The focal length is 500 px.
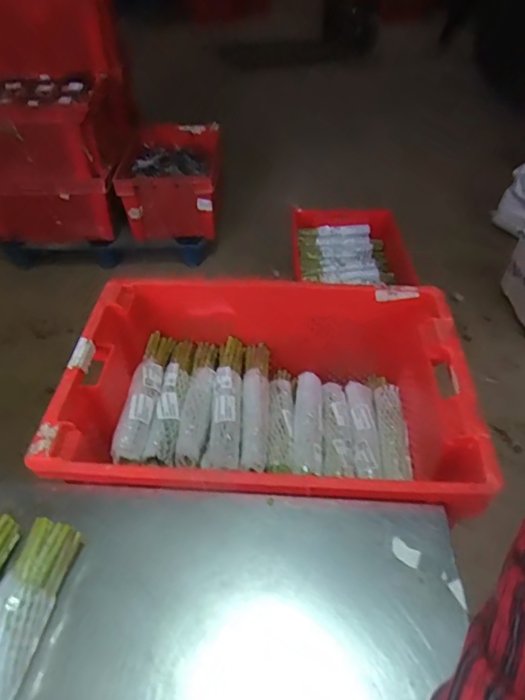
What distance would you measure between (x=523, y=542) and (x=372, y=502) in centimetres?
31.5

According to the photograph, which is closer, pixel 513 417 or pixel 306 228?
pixel 513 417

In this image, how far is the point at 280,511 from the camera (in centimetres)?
63.4

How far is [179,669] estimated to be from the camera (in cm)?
52.6

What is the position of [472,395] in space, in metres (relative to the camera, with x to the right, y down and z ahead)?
(0.312, 0.068, 0.740)

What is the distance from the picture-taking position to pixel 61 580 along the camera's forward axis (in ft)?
1.86

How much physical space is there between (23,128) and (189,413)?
1.77m

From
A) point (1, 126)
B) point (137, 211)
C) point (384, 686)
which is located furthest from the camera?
point (137, 211)

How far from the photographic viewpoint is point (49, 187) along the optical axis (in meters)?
2.28

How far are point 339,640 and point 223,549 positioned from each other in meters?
0.16

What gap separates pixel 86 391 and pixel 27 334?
5.561 ft

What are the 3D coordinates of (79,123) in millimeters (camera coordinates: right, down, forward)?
(-752, -934, 2048)

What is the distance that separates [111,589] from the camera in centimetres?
57.3

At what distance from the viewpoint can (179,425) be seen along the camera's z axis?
2.865 feet

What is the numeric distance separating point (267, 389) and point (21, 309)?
1767mm

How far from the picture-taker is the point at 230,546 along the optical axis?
60.7 centimetres

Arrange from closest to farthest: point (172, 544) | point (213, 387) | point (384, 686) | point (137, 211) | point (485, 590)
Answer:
point (384, 686) → point (172, 544) → point (213, 387) → point (485, 590) → point (137, 211)

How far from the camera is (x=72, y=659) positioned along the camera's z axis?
1.720ft

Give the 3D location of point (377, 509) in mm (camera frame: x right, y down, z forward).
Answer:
(148, 204, 638)

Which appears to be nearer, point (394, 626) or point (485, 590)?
point (394, 626)

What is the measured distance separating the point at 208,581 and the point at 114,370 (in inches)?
17.30

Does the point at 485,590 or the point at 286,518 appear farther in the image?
the point at 485,590

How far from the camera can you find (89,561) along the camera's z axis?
597mm
